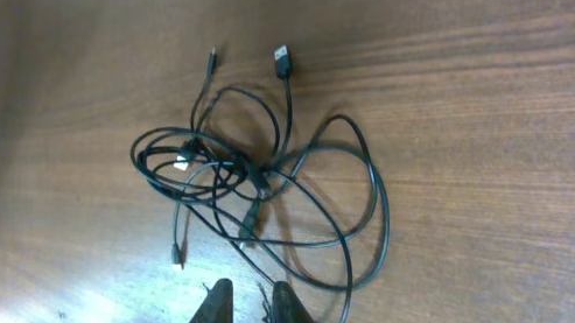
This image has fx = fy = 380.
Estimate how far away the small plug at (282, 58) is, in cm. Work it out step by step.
True size: about 2.8 cm
Edge pixels: (281, 47), (285, 78)
Size in the image = sqrt((285 - 281)^2 + (78 - 47)^2) = 31 px
Distance from the camera = focal length * true size / size in the image = 380 * 2.8 / 31 = 34.3 cm
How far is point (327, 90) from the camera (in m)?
0.304
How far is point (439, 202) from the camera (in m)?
0.251
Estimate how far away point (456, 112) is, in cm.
24.6
